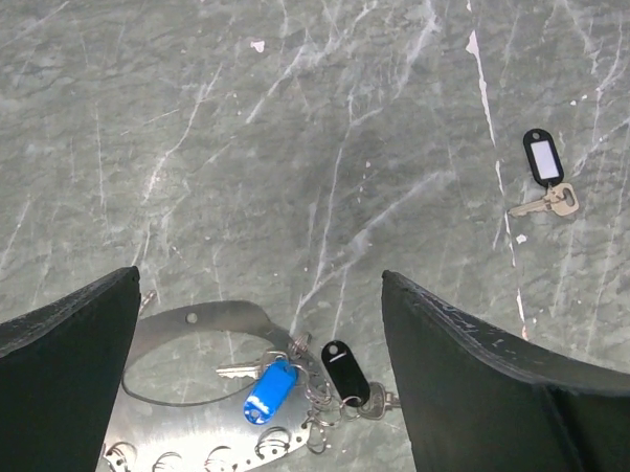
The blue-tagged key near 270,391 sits 315 mm from the camera.
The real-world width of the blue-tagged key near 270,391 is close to 23 mm.
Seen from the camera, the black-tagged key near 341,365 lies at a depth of 325 mm.
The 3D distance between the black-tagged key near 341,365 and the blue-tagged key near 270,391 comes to 54 mm.
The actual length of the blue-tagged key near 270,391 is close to 49 mm.
